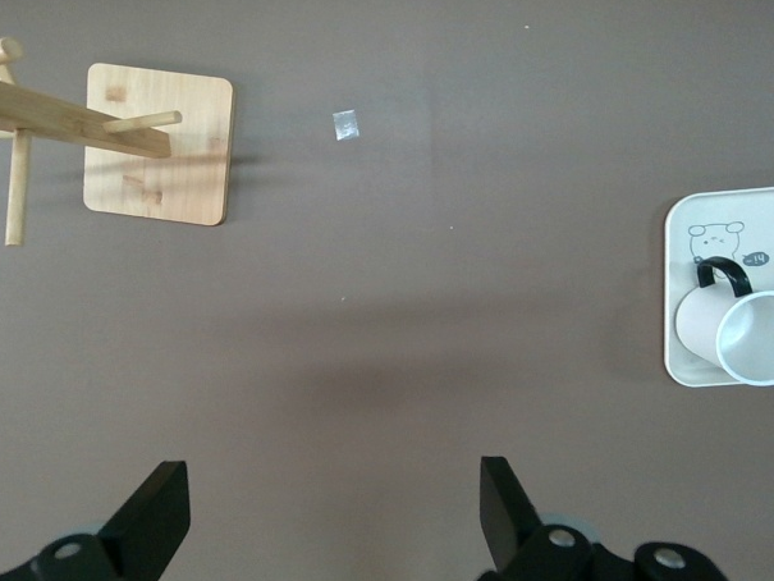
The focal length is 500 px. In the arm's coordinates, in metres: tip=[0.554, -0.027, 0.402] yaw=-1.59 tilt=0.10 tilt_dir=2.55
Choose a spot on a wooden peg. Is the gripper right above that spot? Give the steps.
Wooden peg: pixel (19, 172)
Spot straight below the gripper: (379, 275)
Offset right in the picture ≈ -0.231 m
Offset up in the picture ≈ 0.110 m
Picture right, in the arm's axes = (cos(yaw), sin(yaw)) = (cos(-1.59), sin(-1.59)) = (-0.019, -1.000)
Picture up, in the arm's axes = (-sin(yaw), cos(yaw)) = (1.000, -0.019)
Move = offset right × picture right + offset up × picture up = -0.231 × (-0.019, -1.000) + 0.110 × (1.000, -0.019) = (0.114, 0.229) m
Target = tip + move = (0.554, -0.027) + (0.114, 0.229) = (0.668, 0.202) m
Length of the move = √(0.114² + 0.229²) = 0.256 m
Lined up (within 0.02 m)? 0.256 ≥ 0.02, so no
